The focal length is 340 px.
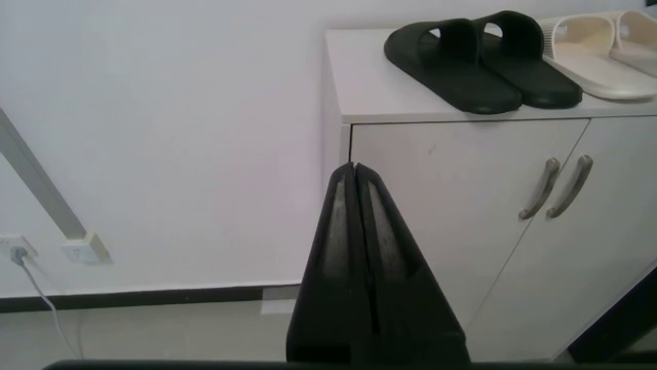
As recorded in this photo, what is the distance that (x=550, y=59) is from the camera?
1.386 feet

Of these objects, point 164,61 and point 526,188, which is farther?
point 164,61

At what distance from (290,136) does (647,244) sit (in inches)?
25.85

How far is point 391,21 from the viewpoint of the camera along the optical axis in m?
0.57

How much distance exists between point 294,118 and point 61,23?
401 millimetres

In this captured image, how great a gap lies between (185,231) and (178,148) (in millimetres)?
247

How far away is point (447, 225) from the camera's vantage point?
46.0cm

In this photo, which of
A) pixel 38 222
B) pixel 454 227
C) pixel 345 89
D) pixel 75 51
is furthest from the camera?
pixel 38 222

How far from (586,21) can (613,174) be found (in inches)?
8.03

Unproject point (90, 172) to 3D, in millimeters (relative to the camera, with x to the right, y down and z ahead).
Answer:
(-492, -34, 703)

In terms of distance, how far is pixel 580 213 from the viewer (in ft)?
1.56

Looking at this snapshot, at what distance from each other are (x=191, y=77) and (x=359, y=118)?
1.319ft

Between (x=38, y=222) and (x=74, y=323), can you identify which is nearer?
(x=38, y=222)

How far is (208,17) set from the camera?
0.54 metres

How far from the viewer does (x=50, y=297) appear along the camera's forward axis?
95.2 centimetres

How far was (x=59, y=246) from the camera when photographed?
827mm

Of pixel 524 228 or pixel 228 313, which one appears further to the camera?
pixel 228 313

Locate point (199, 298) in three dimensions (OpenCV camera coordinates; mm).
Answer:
(-375, 332, 1005)

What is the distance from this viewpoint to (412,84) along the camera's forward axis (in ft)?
1.28

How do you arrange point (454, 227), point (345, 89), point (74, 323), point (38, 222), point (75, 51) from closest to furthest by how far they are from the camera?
point (345, 89) < point (454, 227) < point (75, 51) < point (38, 222) < point (74, 323)

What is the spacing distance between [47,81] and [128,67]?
0.15 meters

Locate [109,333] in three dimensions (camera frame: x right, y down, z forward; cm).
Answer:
(-61.8, 41.9, 95.6)

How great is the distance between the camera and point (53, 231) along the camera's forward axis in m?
0.80
